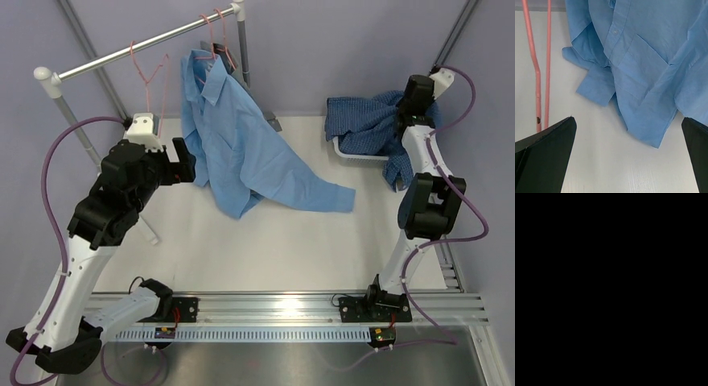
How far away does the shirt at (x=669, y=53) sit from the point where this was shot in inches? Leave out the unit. 13.2
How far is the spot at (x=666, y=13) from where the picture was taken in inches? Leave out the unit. 11.8
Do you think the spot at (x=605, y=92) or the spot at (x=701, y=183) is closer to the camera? spot at (x=701, y=183)
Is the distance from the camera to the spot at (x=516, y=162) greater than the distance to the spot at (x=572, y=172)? no
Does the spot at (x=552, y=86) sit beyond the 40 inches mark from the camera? no
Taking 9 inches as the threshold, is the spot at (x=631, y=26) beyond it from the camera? yes
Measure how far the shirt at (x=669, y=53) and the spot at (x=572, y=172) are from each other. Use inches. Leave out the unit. 13.9
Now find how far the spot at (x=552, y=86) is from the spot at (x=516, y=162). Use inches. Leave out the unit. 19.2
